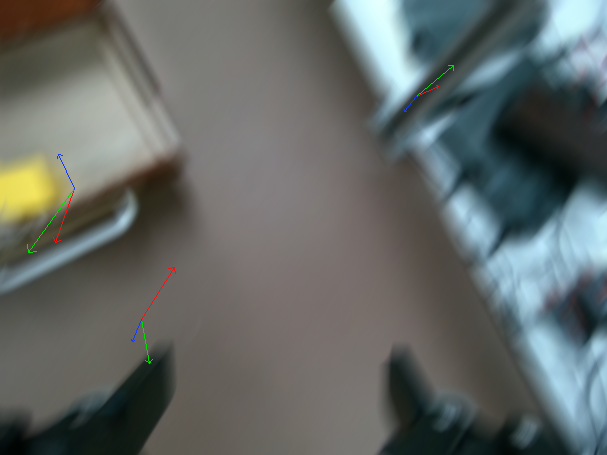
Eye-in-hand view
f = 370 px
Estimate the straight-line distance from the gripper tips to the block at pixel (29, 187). 34.9 centimeters
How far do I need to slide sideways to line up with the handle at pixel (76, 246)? 25.4 centimeters to the left
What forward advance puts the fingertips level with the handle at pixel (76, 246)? 26.5 centimeters
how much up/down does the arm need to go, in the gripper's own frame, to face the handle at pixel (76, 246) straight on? 0.8 centimeters up
